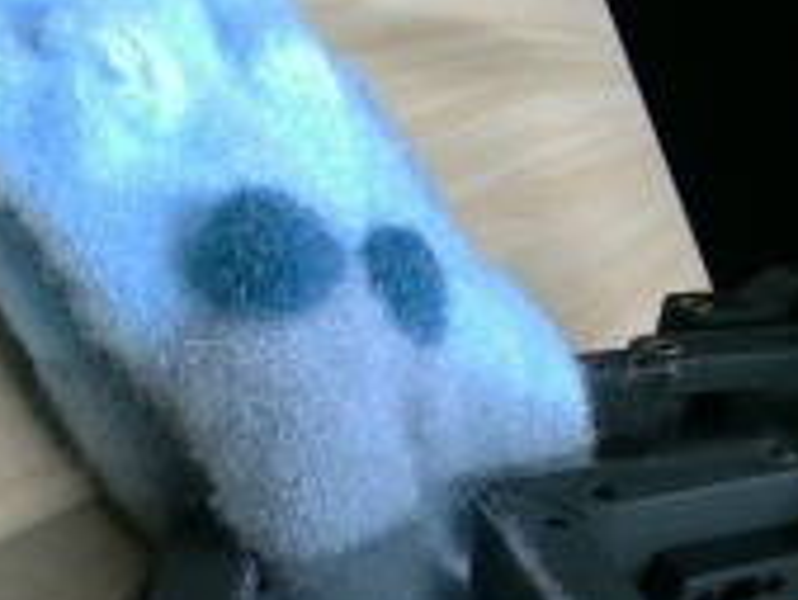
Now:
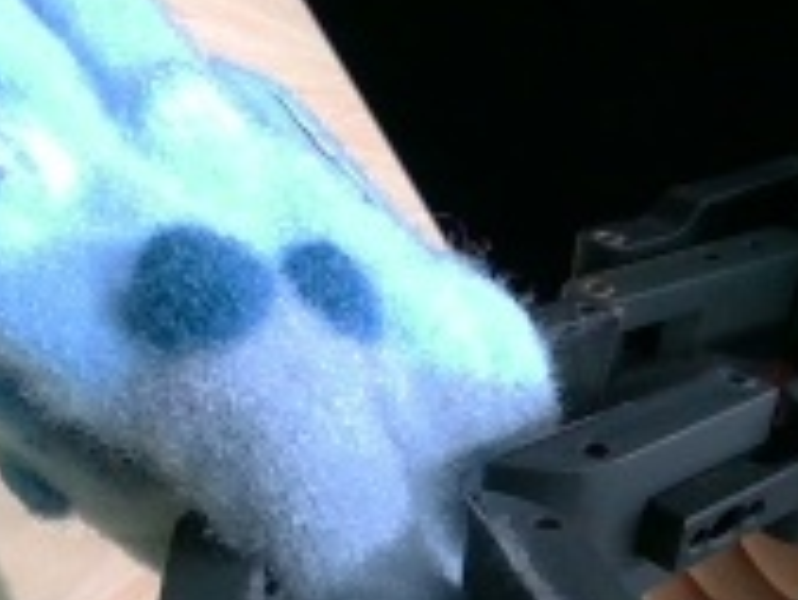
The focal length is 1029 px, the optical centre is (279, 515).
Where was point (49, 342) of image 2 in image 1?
moved
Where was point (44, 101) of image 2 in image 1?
moved
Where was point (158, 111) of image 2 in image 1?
moved
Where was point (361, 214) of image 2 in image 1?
moved
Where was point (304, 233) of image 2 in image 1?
moved
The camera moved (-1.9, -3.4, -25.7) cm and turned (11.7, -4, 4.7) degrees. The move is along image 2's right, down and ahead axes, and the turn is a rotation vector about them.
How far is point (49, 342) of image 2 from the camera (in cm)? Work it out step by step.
In image 1: it moved, so can't triangulate
Depth ≈ 8.8 cm
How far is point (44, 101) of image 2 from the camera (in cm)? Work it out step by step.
In image 1: it moved, so can't triangulate
Depth ≈ 9.5 cm
